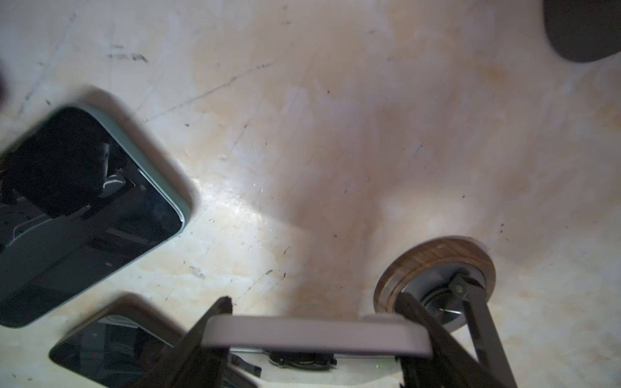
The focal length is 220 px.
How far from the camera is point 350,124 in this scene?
11.6 cm

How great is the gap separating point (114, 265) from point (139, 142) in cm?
7.1

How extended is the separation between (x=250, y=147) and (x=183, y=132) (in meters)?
0.03

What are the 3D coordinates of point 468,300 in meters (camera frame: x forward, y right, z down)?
(0.136, 0.097, 0.065)

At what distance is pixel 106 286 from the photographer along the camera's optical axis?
142mm

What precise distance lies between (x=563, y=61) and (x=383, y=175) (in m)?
0.11

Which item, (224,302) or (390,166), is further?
(390,166)

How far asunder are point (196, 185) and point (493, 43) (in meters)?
0.17

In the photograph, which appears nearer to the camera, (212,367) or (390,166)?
(212,367)

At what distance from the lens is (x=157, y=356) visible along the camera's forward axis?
0.15 metres

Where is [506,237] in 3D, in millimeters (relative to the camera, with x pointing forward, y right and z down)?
(157, 139, 33)

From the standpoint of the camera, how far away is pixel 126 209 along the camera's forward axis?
0.11 metres

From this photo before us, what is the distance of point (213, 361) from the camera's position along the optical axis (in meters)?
0.07

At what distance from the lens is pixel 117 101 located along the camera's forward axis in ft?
0.34

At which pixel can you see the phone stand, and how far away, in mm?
[433, 265], 147 mm

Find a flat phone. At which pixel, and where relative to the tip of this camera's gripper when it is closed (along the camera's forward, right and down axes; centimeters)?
(111, 352), offset (5.6, -14.1, 5.6)

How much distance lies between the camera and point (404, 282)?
0.492 feet

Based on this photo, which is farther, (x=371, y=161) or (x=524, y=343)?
(x=524, y=343)

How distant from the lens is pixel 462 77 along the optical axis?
0.11 m
